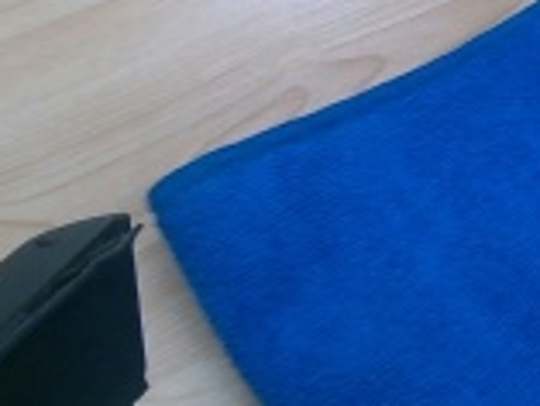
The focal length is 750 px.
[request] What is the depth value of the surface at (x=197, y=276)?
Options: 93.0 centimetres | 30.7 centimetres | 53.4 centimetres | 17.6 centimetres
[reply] 17.6 centimetres
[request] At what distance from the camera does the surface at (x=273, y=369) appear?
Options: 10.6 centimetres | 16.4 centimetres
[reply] 16.4 centimetres
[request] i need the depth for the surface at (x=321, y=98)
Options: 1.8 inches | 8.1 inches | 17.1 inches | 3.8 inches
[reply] 8.1 inches
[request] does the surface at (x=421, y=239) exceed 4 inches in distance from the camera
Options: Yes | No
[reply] Yes
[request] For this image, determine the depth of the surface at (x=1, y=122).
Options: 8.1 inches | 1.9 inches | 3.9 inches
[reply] 8.1 inches
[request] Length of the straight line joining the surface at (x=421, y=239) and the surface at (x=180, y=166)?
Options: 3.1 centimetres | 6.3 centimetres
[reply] 6.3 centimetres
